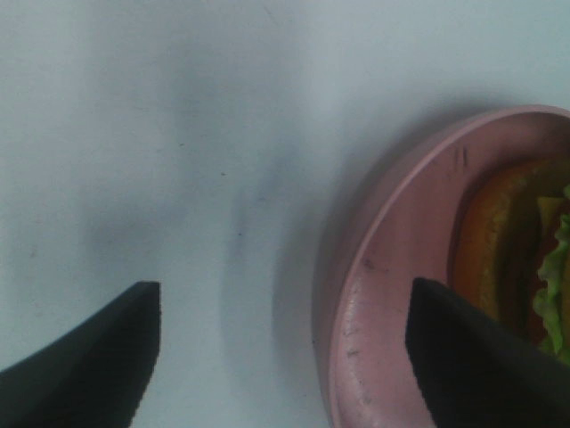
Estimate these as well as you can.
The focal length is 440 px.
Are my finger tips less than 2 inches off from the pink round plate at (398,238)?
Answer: no
